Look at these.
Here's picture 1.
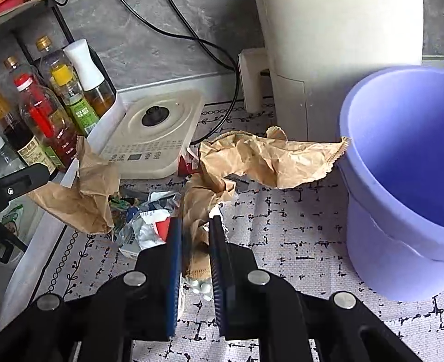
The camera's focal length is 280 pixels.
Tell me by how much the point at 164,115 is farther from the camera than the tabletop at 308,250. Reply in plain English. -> Just about 205 millimeters.
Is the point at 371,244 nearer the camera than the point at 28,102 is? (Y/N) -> Y
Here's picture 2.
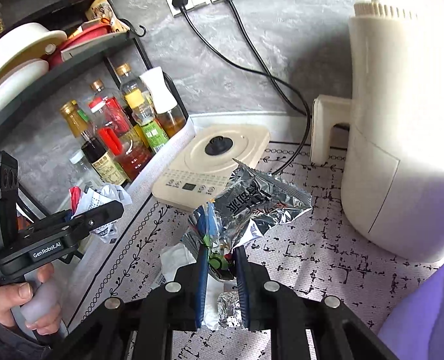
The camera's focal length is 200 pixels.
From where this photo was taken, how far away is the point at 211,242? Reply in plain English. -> 114 millimeters.
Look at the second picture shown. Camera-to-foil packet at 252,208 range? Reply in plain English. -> Somewhere near 123 millimeters.
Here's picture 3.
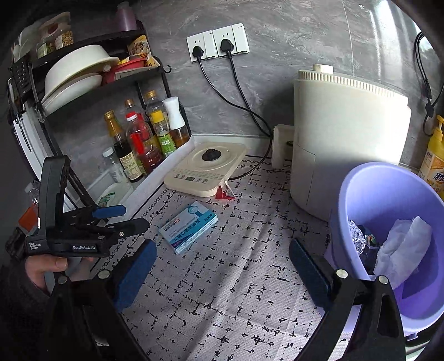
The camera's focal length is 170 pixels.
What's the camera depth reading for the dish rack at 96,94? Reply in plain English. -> The dish rack at 96,94 sits about 273 millimeters away.
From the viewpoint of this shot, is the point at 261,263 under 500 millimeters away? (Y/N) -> Y
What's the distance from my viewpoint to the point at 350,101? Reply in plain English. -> Maybe 139 millimeters.
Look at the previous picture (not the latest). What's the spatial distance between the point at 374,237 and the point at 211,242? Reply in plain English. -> roughly 200 millimeters
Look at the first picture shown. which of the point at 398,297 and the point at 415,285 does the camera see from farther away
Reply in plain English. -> The more distant is the point at 398,297.
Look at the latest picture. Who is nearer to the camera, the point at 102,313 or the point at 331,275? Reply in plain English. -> Looks like the point at 102,313.
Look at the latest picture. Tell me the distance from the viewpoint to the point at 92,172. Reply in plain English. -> Roughly 468 millimeters from the viewpoint.
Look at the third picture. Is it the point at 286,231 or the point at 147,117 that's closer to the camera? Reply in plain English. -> It's the point at 286,231.
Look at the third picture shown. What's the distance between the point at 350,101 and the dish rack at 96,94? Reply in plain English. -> Around 487 millimeters.
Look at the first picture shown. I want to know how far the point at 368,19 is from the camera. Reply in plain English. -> Estimated at 211 millimeters.
